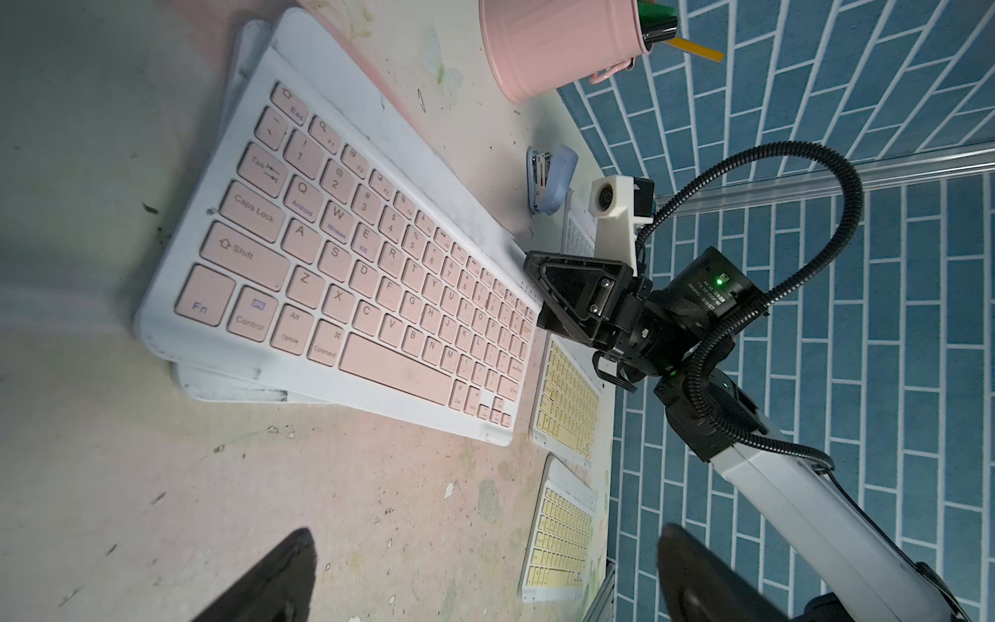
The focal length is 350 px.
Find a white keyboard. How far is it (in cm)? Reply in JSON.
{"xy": [340, 288], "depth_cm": 17.4}
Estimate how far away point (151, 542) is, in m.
0.125
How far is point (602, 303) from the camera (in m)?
0.248
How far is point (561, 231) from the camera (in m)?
0.437
